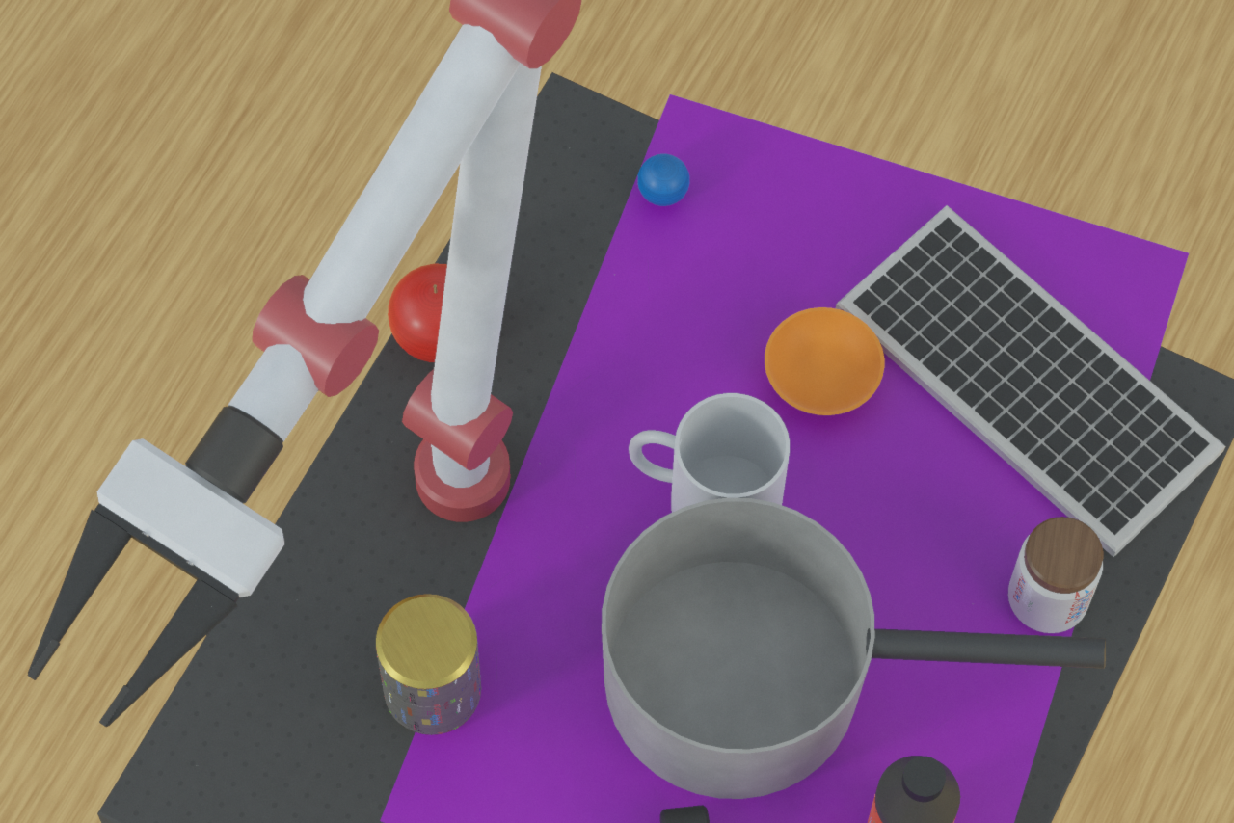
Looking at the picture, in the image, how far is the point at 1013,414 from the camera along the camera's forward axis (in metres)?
2.44

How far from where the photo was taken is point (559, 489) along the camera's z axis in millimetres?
2422

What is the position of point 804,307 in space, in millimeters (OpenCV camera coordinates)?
(152, -84, 2492)

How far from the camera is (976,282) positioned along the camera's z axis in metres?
2.48

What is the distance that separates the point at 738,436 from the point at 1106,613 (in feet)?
1.03

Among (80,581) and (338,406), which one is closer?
(80,581)

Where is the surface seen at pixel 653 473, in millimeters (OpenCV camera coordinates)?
(28, 48, 2394)

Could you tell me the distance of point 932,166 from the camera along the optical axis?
3591mm

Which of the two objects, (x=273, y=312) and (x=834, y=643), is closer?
(x=273, y=312)

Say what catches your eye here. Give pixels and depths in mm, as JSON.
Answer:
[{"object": "pot", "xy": [760, 647], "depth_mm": 2363}, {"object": "can", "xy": [429, 664], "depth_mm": 2242}]

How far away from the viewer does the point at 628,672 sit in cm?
235.4

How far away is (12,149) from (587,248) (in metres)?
1.28

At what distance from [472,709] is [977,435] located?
0.46 meters

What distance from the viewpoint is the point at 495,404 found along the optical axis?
7.539 feet

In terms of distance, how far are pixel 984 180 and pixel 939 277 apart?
1.12 metres

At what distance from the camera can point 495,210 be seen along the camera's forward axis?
2069 mm

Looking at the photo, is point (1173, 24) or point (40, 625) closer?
point (40, 625)

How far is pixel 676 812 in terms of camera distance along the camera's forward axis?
226.9cm
